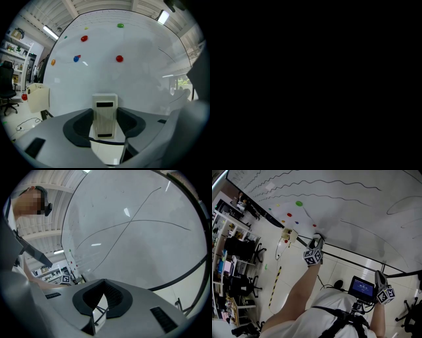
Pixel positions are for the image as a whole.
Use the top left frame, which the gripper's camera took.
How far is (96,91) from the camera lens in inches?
5.35

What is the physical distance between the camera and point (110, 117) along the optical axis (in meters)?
0.088

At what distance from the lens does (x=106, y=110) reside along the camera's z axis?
0.090 metres

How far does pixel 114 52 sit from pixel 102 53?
0.037 m

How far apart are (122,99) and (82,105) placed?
4.71 inches

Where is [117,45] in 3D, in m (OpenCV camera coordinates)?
(0.043, -0.126, 0.139)

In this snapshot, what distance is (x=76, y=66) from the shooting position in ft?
0.494

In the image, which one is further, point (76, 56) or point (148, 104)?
point (76, 56)

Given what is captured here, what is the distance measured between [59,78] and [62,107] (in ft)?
0.375

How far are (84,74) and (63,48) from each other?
7.98 inches

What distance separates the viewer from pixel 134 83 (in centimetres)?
12.5

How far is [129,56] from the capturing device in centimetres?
13.2

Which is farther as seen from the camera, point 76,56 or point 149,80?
point 76,56

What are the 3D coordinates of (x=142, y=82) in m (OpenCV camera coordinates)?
(0.108, -0.003, 0.122)

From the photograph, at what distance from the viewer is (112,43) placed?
142 mm

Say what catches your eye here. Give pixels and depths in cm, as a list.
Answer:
- eraser (105, 113): 8.9 cm

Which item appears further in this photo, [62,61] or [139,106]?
[62,61]

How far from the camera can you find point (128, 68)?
0.130 m
